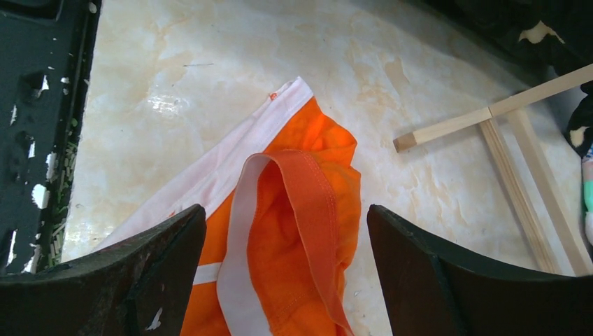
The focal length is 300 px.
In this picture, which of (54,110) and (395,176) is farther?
(395,176)

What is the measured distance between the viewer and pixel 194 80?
0.199 m

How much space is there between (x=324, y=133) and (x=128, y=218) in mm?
133

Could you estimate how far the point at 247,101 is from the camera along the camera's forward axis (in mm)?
213

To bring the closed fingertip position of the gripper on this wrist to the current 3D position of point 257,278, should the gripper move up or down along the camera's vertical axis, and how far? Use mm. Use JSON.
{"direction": "down", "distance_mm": 41}

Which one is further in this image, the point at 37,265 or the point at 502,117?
the point at 502,117

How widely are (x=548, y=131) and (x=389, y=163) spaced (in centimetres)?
30.9

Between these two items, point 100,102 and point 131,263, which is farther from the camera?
point 100,102

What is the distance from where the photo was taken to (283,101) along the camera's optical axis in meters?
0.206

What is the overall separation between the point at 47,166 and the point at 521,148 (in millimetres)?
382

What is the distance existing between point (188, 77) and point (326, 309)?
16.6 cm

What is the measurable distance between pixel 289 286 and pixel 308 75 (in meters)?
0.159

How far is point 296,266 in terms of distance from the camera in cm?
17.9

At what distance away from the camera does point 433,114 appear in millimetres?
304

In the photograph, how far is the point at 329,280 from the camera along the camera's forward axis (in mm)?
161

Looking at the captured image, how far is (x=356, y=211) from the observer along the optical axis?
0.574 feet

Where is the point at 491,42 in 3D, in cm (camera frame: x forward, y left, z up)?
(39.4, -25.7, 16.8)

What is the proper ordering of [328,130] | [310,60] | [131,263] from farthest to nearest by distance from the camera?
1. [310,60]
2. [328,130]
3. [131,263]

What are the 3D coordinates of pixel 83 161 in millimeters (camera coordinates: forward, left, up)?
(161, 114, 5)

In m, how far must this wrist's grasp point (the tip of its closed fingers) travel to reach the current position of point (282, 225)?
0.034

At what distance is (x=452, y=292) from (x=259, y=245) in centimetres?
11.8

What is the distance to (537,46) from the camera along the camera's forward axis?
0.343m

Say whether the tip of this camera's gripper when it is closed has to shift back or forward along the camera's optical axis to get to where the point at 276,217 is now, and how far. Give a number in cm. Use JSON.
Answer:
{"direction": "forward", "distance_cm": 3.1}

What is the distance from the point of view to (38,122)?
0.155m

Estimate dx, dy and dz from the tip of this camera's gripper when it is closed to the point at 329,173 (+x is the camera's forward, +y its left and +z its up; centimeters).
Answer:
(1.6, -2.2, 1.9)

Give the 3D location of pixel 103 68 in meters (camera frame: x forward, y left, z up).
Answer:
(0.176, 0.114, 0.059)

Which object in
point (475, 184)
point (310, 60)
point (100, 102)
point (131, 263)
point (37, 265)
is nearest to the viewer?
point (131, 263)
